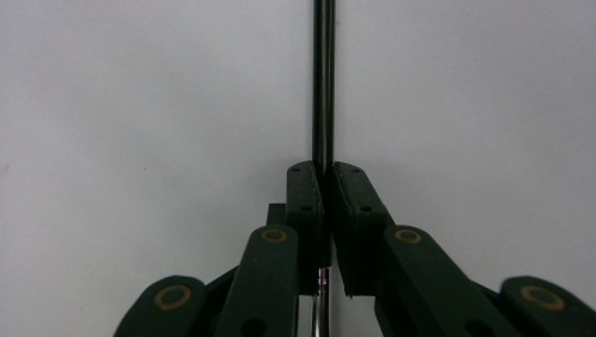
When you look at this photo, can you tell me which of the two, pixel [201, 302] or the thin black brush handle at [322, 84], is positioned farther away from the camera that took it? The thin black brush handle at [322, 84].
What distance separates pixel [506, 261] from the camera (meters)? 0.110 m.
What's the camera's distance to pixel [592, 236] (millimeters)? 108 mm.
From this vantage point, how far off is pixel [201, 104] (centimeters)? 11.1 cm.
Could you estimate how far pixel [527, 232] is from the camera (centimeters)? 10.9 cm.
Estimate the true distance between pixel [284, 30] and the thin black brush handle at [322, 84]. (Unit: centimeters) 2.7 cm.
